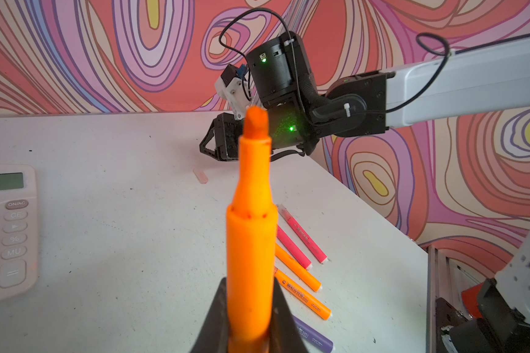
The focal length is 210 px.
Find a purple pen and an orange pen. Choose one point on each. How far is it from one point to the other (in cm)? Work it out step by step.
Purple pen: at (321, 342), depth ≈ 27.3 cm
Orange pen: at (251, 214), depth ≈ 5.6 cm
Offset across the image ≈ 22.2 cm
Depth offset = 27.3 - 5.6 = 21.7 cm
Total distance = √(offset across the image² + depth offset²) = √(22.2² + 21.7²) = 31.0 cm
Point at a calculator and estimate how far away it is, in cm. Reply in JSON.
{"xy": [8, 212], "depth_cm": 22.9}
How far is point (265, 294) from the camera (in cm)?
6.4
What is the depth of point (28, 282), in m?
0.204
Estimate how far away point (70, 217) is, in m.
0.274
